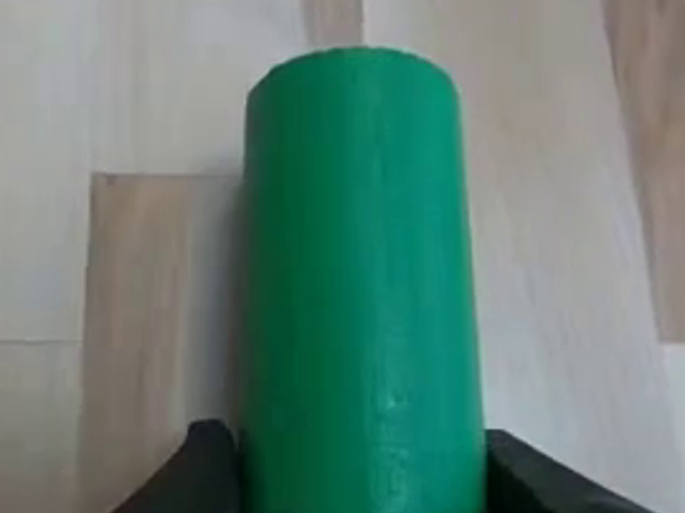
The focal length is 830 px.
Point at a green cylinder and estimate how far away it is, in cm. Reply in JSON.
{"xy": [356, 293], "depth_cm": 9.1}
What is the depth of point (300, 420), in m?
0.089
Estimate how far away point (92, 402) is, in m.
0.111
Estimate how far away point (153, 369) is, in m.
0.114
